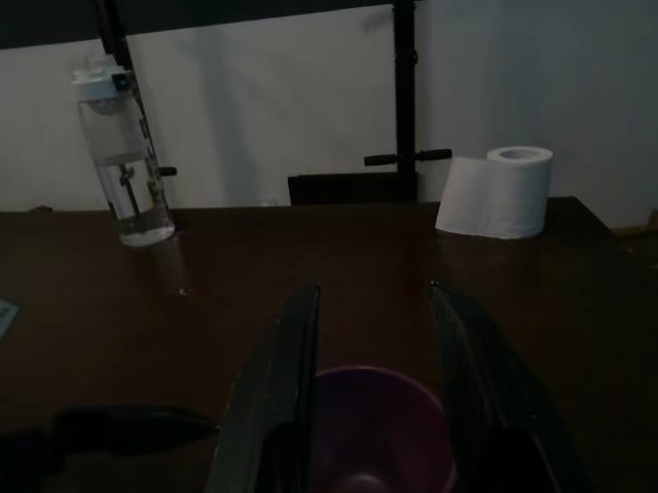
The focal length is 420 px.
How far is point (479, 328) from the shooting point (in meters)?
0.08

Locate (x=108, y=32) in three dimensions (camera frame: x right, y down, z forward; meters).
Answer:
(-0.684, -0.652, 1.295)

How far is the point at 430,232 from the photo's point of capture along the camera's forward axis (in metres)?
0.51

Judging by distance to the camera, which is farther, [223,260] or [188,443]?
[223,260]

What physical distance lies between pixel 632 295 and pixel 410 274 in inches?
7.42

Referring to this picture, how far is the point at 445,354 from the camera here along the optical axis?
3.68 inches

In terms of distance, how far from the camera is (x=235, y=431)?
2.70 inches

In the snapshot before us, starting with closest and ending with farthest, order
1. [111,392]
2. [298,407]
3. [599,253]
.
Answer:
[298,407], [111,392], [599,253]

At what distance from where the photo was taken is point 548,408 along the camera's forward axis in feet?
0.23

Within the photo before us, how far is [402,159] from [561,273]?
0.89 m

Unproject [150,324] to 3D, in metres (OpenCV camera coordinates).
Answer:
(-0.166, 0.075, 0.389)

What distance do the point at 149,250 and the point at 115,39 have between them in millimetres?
1104

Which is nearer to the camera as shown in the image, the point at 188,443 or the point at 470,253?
the point at 188,443

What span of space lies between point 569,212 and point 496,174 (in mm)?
146

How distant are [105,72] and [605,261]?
57.0 cm

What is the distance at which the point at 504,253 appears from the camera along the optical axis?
1.447 ft

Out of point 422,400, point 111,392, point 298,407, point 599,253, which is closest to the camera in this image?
point 298,407

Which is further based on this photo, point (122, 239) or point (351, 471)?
point (122, 239)

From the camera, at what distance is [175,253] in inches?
20.66

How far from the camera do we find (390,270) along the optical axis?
43.6 centimetres

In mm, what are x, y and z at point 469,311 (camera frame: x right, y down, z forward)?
(30, 15, 89)

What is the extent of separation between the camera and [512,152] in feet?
1.59

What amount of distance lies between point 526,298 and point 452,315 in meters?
0.31
